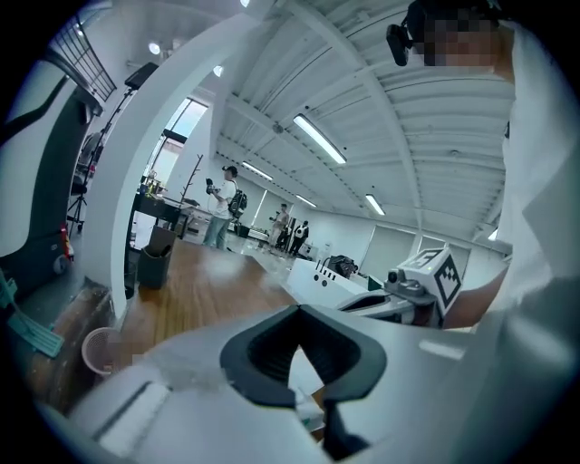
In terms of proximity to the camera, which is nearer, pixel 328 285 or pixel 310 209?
pixel 328 285

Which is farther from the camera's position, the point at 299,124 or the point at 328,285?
the point at 328,285

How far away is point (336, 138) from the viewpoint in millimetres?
2037

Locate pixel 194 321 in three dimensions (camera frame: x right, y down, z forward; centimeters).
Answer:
(-24.5, 21.8, 26.4)

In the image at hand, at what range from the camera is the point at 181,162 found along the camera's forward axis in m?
3.68

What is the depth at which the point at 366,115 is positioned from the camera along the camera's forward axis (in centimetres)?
137.8

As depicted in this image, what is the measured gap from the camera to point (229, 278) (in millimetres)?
560

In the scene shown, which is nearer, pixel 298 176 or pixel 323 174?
pixel 323 174

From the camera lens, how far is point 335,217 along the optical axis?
4611mm

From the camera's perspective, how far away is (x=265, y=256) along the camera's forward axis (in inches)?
154.82

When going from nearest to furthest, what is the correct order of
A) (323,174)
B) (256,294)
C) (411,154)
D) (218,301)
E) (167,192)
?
(218,301) → (256,294) → (411,154) → (323,174) → (167,192)

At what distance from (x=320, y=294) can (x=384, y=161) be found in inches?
102.72

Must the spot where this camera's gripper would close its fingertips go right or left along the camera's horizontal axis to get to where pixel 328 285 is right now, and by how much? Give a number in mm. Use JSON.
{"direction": "right", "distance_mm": 550}

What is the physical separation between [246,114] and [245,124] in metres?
0.74

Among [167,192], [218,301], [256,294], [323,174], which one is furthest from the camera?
[167,192]

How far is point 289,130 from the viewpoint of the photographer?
2265 mm

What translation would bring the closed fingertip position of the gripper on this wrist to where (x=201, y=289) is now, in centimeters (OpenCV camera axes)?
(-31.8, 13.6, 28.7)

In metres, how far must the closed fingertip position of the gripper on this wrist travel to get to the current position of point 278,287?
0.61

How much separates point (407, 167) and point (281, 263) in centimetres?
356.9

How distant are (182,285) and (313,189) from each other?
4766mm

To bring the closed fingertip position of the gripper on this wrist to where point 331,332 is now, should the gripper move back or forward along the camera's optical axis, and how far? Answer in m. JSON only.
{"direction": "back", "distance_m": 0.041}

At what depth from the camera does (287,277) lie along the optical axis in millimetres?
2969

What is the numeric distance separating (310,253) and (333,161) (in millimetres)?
3047

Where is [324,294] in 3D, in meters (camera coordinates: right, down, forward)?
(0.505, 0.973, 2.045)

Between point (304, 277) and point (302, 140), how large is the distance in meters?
2.68

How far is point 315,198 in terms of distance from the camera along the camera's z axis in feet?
15.38

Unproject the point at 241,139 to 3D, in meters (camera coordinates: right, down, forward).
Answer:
(-1.357, -2.502, 3.079)
